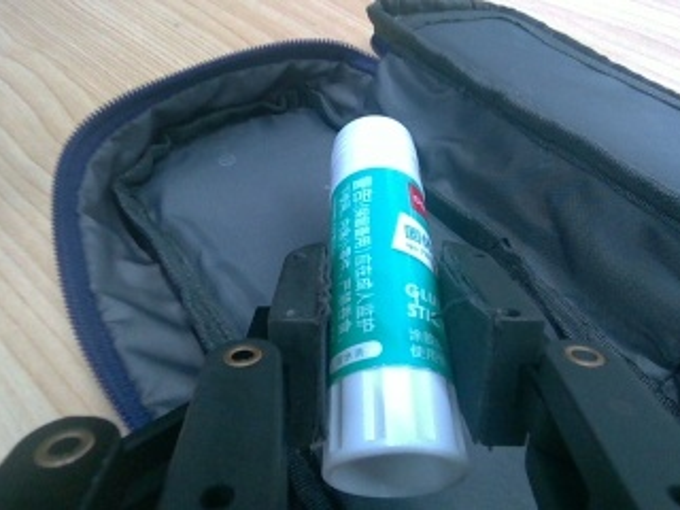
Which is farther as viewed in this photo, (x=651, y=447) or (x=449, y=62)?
(x=449, y=62)

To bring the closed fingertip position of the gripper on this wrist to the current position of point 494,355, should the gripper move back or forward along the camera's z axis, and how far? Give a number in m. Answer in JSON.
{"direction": "back", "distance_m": 0.040}

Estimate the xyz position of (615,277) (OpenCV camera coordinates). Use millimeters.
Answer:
(84, 7, 139)

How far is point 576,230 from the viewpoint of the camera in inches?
5.79

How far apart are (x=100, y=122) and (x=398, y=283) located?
0.397 feet

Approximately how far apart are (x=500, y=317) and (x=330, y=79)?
6.25 inches

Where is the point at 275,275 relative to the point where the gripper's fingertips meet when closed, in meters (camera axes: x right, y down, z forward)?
(-0.032, 0.000, 0.046)

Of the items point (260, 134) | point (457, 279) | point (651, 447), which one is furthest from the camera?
point (260, 134)

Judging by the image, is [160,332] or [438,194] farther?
[438,194]

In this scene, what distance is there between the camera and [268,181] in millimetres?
180

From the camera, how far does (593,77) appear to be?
0.194m

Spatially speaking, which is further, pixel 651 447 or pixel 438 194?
pixel 438 194

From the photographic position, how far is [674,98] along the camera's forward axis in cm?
19.2

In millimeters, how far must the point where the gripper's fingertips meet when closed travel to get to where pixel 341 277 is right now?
21

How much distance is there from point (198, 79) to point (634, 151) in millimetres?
149

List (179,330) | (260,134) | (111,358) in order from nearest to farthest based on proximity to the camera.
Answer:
(111,358) → (179,330) → (260,134)

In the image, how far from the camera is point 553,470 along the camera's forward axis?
0.066 m

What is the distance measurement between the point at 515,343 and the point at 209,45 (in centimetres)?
24.4

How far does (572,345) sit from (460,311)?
0.062 feet

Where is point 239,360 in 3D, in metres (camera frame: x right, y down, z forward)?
(-0.015, 0.016, 0.070)

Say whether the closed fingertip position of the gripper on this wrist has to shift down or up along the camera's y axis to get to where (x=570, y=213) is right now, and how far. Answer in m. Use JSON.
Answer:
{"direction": "up", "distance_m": 0.020}

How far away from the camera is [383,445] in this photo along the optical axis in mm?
72

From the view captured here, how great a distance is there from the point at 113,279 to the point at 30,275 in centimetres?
5.7

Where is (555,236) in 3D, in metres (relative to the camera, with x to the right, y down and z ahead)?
(0.072, -0.006, 0.153)

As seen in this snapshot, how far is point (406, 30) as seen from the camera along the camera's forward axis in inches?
7.33

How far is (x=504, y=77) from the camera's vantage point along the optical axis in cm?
17.0

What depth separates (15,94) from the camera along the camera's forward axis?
0.235m
